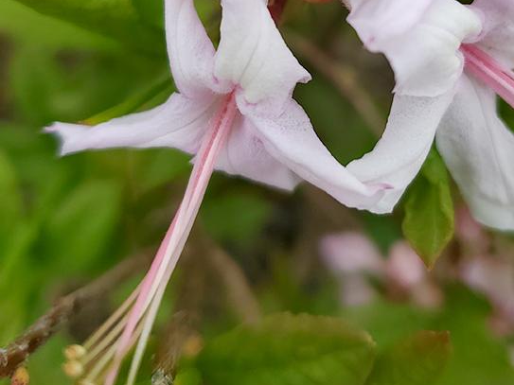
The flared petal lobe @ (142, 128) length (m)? 0.019 m.
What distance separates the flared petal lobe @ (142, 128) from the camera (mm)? 153 mm.
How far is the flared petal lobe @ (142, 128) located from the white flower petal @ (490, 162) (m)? 0.045 m.
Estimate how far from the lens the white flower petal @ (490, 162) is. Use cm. 16.7 cm.
